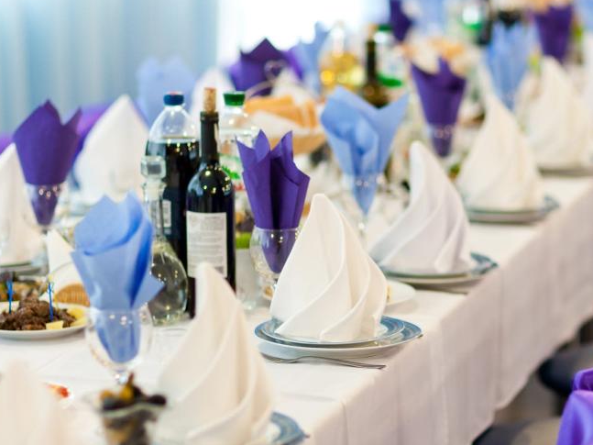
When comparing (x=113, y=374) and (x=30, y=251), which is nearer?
(x=113, y=374)

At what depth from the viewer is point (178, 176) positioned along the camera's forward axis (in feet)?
7.22

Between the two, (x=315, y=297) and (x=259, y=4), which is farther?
(x=259, y=4)

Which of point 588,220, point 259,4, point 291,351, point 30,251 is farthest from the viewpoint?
point 259,4

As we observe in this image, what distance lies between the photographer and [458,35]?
4830 millimetres

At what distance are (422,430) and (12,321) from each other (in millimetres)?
693

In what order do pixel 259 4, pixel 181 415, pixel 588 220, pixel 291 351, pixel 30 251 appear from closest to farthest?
pixel 181 415 < pixel 291 351 < pixel 30 251 < pixel 588 220 < pixel 259 4

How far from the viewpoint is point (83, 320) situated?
6.98 feet

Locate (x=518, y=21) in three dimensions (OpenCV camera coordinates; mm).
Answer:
(783, -709, 4545)

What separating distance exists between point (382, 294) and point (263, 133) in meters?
0.33

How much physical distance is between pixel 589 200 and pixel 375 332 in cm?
146

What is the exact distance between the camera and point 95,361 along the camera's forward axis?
196cm

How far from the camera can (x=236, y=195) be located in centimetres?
238

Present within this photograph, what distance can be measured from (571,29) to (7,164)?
2792 millimetres

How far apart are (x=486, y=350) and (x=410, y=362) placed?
500 mm

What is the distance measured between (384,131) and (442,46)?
1790 mm

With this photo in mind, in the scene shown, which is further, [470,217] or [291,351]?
[470,217]

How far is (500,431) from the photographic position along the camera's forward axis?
2601mm

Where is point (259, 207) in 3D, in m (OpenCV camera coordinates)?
(-0.06, -0.02, 2.16)

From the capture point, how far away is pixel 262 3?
6718 mm

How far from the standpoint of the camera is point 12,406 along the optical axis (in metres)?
1.32

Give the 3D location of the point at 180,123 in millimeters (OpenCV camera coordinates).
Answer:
(-197, -168, 2203)

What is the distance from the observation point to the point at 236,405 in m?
1.61
